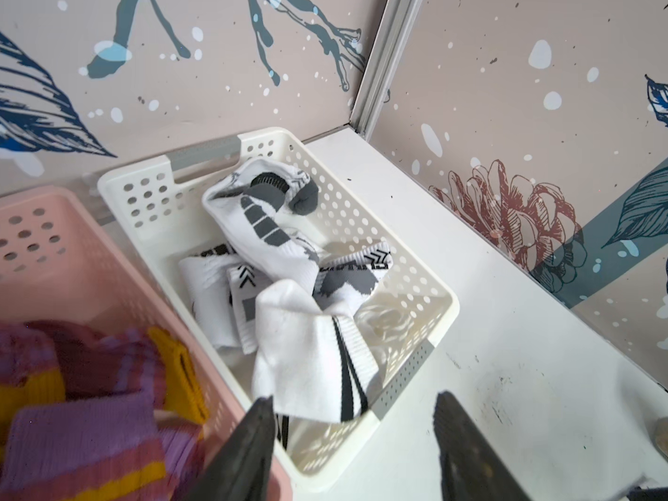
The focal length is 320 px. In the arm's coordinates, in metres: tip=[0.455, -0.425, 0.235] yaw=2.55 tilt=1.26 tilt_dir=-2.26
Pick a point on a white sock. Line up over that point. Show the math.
White sock: at (314, 366)
Spot straight below the gripper: (284, 480)
Gap right in the image ≈ 0.009 m
Gap up in the image ≈ 0.059 m
Image right, in the arm's axes = (cos(yaw), sin(yaw)) = (cos(2.55), sin(2.55)) = (-0.830, 0.558)
Image up, in the arm's axes = (-sin(yaw), cos(yaw)) = (-0.558, -0.830)
Move = gap right · image right + gap up · image up = 0.009 · (-0.830, 0.558) + 0.059 · (-0.558, -0.830) = (-0.040, -0.044) m
Target = tip + move = (0.455, -0.425) + (-0.040, -0.044) = (0.415, -0.469) m
Length of the move = √((-0.040)² + (-0.044)²) = 0.059 m
Lined up already (within 0.02 m)? 0.059 ≥ 0.02, so no
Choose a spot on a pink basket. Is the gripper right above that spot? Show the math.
Pink basket: at (45, 266)
Spot straight below the gripper: (284, 480)
Gap right in the image ≈ -0.227 m
Gap up in the image ≈ 0.144 m
Image right, in the arm's axes = (cos(yaw), sin(yaw)) = (cos(2.55), sin(2.55)) = (-0.830, 0.558)
Image up, in the arm's axes = (-sin(yaw), cos(yaw)) = (-0.558, -0.830)
Move = gap right · image right + gap up · image up = -0.227 · (-0.830, 0.558) + 0.144 · (-0.558, -0.830) = (0.108, -0.246) m
Target = tip + move = (0.455, -0.425) + (0.108, -0.246) = (0.563, -0.671) m
Length of the move = √(0.108² + (-0.246)²) = 0.269 m
Lined up (within 0.02 m)? 0.269 ≥ 0.02, so no
